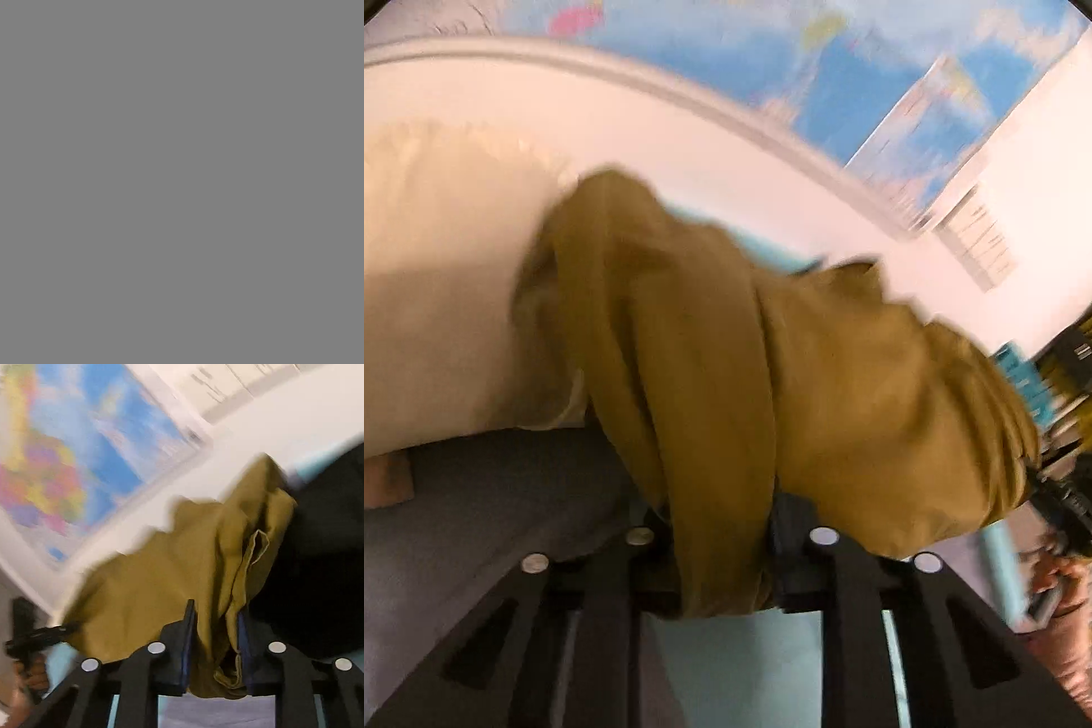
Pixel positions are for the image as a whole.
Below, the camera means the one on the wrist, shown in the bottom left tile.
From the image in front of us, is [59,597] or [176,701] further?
[59,597]

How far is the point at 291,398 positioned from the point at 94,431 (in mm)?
376

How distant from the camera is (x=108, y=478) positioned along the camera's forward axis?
1.536ft

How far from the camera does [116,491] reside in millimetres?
487

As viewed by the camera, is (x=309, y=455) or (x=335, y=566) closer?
(x=335, y=566)

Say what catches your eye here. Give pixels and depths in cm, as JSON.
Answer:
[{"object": "black garment", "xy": [363, 552], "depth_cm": 12.9}, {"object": "wall map", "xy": [70, 444], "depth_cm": 43.2}]

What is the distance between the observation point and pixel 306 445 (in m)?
0.282

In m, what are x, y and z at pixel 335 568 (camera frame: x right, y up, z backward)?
(0.120, -0.017, -0.144)

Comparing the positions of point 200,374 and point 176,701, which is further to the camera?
point 200,374

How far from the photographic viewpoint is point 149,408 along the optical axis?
333 mm

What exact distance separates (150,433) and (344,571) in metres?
0.371

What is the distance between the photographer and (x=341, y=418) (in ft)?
0.746

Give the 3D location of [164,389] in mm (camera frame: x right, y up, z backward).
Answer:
(-39, 259, -301)

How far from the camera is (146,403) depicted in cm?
32.7

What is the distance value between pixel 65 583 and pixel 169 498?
790mm

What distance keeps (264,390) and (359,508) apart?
22.7 centimetres

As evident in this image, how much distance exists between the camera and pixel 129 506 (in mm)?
503

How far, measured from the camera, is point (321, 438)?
26.3 cm
